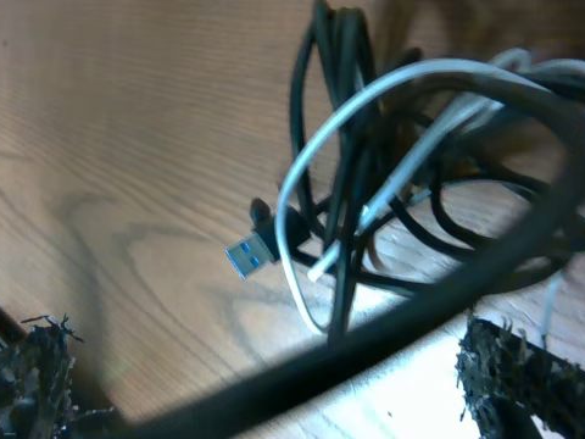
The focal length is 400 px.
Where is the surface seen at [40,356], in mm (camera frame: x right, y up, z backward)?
(-51, -28, -75)

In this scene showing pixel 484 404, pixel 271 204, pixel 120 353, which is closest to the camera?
pixel 484 404

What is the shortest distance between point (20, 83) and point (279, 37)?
0.318 m

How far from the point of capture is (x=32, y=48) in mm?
360

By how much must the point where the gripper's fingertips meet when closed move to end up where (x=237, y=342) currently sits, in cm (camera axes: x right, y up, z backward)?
(-2.8, -4.7, -16.5)

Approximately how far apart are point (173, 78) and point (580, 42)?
22.1cm

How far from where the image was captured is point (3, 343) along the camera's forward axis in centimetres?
41.3

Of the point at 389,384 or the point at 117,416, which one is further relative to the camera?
the point at 117,416

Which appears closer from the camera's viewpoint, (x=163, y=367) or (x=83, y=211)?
(x=163, y=367)

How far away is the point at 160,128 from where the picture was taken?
0.277 meters

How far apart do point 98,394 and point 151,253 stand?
16.8 centimetres

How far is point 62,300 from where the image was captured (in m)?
0.373

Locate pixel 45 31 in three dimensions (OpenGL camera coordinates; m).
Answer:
(-0.230, 0.176, -0.344)

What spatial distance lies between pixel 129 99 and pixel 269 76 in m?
0.129

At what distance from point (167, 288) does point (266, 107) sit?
6.01 inches

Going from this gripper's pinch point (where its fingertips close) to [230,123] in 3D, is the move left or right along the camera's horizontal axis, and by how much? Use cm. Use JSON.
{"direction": "left", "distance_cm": 2.9}

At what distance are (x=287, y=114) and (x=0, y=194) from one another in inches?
15.40

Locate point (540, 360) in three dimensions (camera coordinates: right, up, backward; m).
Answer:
(0.051, -0.029, -0.086)

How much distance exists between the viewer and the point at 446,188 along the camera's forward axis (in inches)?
7.30

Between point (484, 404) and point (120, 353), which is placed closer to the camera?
point (484, 404)

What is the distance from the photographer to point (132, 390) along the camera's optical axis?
325 millimetres

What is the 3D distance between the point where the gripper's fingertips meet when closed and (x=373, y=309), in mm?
126

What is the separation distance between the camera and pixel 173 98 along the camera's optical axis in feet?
0.879

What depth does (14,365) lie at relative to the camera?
0.067 meters

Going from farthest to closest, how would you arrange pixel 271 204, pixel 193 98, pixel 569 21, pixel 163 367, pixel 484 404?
1. pixel 163 367
2. pixel 193 98
3. pixel 271 204
4. pixel 569 21
5. pixel 484 404

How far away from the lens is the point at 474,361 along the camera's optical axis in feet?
0.324

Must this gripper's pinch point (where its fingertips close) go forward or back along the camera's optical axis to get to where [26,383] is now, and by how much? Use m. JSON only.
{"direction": "back", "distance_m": 0.024}
